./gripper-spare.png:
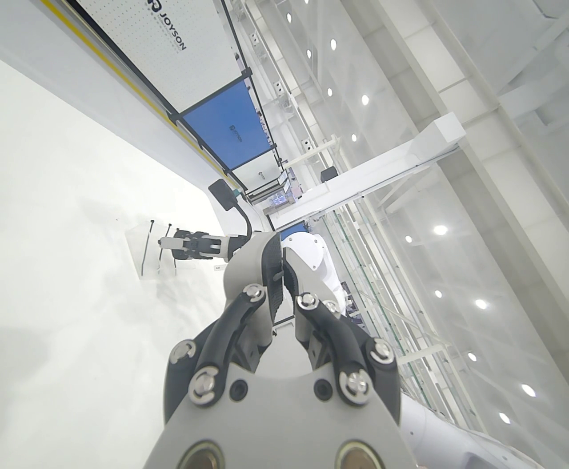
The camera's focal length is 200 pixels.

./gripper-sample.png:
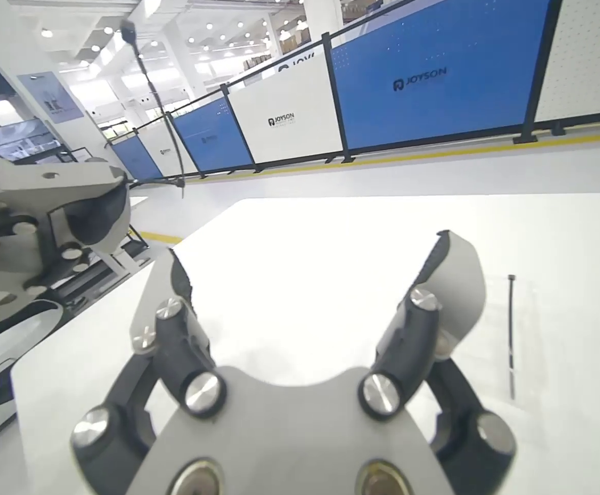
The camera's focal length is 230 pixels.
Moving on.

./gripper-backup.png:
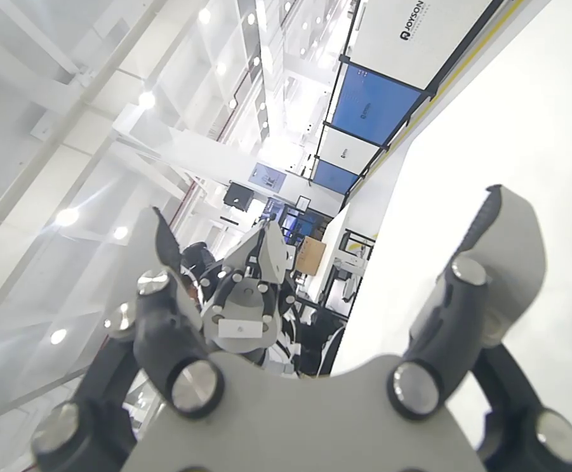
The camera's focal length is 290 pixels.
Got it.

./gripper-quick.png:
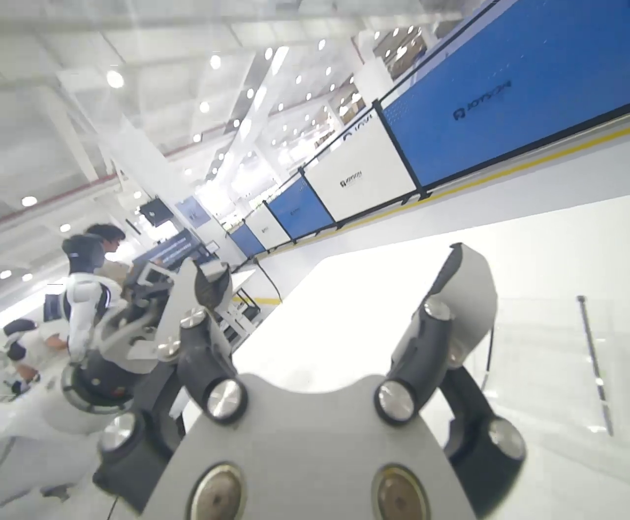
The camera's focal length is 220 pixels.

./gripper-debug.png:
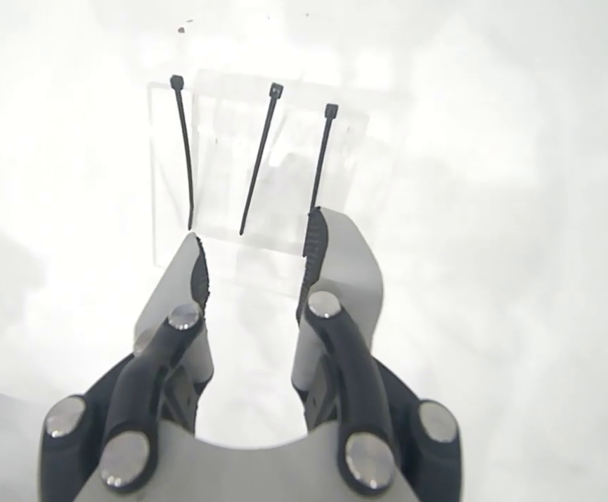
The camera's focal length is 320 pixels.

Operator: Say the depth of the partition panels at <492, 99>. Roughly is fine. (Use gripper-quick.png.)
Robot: 157 cm
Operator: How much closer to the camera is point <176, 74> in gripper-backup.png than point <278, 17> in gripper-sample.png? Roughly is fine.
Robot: 91 cm
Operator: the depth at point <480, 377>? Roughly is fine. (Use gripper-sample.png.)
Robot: 20 cm
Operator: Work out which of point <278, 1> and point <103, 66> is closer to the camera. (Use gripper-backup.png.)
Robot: point <103, 66>
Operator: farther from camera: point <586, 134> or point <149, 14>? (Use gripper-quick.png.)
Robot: point <149, 14>
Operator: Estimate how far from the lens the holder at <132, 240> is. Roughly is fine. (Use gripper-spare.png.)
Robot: 35 cm
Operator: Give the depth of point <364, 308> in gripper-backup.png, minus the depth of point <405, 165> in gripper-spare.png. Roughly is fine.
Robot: -194 cm
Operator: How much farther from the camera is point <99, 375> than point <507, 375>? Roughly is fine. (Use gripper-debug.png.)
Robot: 7 cm
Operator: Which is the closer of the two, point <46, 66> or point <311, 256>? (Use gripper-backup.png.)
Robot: point <311, 256>
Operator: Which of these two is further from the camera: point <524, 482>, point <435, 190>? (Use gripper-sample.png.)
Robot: point <435, 190>
